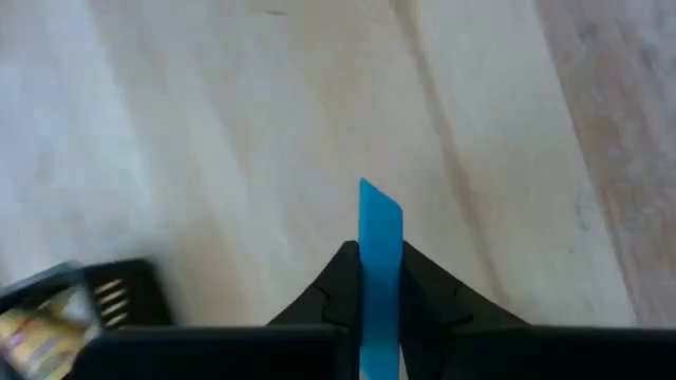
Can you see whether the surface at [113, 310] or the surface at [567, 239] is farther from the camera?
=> surface at [113, 310]
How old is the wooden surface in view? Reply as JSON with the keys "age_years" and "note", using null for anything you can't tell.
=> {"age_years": null, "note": "The age of the wooden surface can't be told from the photo."}
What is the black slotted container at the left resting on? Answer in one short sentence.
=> It is resting on the pale wooden surface.
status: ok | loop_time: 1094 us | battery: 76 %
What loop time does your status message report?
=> 1094 us
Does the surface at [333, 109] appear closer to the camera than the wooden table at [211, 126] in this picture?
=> Yes.
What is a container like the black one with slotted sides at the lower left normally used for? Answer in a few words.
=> Holding and storing small items.
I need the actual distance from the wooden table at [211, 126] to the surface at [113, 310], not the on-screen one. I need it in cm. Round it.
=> 13
